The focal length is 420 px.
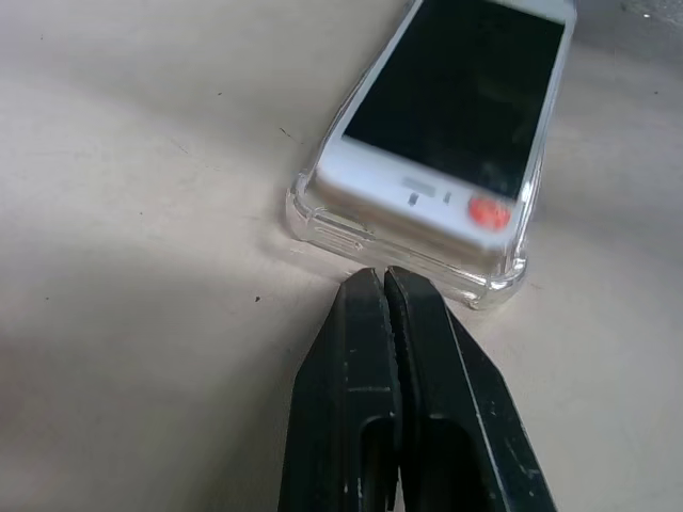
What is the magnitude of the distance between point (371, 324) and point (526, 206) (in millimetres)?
58

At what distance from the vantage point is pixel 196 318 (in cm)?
9.2

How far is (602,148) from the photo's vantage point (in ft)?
0.46

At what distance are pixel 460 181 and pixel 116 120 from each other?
0.316 ft

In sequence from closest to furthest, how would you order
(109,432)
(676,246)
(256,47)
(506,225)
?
1. (109,432)
2. (506,225)
3. (676,246)
4. (256,47)

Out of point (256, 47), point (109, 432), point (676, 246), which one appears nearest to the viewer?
point (109, 432)

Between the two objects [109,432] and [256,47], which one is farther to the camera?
[256,47]

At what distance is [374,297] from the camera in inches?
3.38

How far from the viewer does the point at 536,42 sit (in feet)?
0.46

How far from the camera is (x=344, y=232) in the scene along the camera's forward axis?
0.10m

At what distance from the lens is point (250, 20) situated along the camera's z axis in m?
0.15

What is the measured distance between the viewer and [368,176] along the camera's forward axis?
0.10 m

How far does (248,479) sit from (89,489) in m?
0.03

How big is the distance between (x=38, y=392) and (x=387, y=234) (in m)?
0.08

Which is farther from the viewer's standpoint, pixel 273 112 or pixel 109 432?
pixel 273 112

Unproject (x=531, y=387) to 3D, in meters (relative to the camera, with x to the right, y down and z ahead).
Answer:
(0.042, 0.029, 0.093)

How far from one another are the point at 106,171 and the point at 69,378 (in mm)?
54

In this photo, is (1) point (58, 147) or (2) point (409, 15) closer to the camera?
(1) point (58, 147)

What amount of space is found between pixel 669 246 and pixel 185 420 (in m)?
0.14

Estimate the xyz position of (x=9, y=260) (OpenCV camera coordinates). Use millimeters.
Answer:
(-75, 1, 94)

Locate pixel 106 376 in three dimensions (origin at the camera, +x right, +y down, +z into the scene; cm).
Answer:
(-4.7, 2.4, 8.4)

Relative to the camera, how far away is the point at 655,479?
0.09 meters

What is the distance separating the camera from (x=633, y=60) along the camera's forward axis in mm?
170
